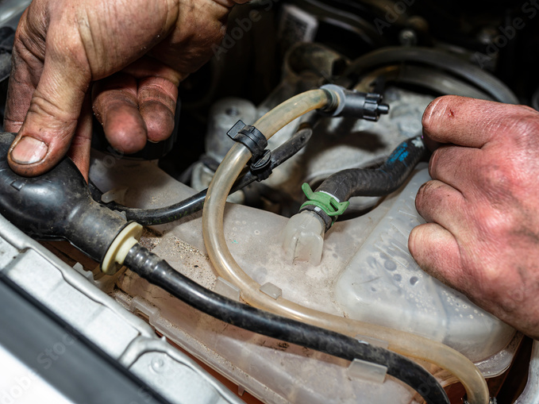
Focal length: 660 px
**Question:** In the real world, how wide is the corrugated black hose at (376,175)? Report lengths in centimeters.
**Answer:** 1.6 cm

**Question:** If you measured the hose connector fitting at (353,103) with a tape, what would you get along its longest side? Report lengths in centimeters.
**Answer:** 4.5 cm

**Question:** Compute the depth of the green plastic clip in camera coordinates. Report lengths in centimeters.
**Answer:** 35.5 cm

**Question:** length the green plastic clip please
Report lengths in centimeters.
**Answer:** 2.6 cm

